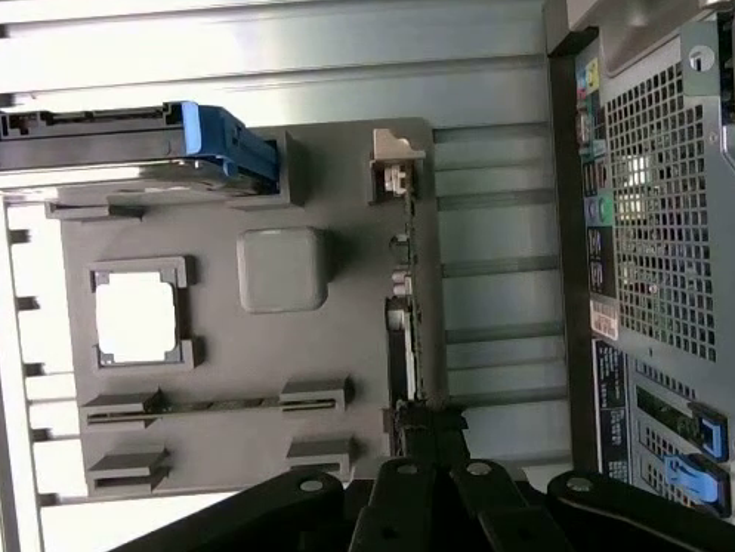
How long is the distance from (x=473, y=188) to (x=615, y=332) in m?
0.113

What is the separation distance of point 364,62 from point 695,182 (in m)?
0.201

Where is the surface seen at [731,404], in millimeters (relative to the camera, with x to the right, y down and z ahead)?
(125, 44, 194)

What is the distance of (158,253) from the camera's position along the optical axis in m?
0.344

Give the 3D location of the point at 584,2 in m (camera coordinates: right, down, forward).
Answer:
(0.100, -0.126, 0.256)

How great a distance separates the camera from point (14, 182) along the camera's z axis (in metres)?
0.197

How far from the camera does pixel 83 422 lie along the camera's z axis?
331 millimetres

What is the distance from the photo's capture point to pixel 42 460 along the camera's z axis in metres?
0.365

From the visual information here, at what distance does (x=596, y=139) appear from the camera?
0.965 ft

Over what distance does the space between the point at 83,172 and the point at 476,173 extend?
215 mm

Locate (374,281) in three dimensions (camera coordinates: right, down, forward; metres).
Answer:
(0.005, 0.003, 0.342)

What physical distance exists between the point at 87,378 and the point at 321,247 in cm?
21.7

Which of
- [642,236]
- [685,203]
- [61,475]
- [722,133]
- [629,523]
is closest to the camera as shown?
[629,523]

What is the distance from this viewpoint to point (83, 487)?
36.5cm

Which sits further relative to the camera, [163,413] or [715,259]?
[163,413]

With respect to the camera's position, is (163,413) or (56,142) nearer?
(56,142)

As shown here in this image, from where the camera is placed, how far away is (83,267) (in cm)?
34.2

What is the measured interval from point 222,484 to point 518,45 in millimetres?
311

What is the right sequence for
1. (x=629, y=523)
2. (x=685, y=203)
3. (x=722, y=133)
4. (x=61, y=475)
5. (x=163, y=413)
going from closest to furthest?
(x=629, y=523), (x=722, y=133), (x=685, y=203), (x=163, y=413), (x=61, y=475)

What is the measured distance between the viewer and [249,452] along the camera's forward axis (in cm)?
34.9

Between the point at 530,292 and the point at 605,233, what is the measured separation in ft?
0.206

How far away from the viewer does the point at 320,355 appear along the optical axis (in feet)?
1.138
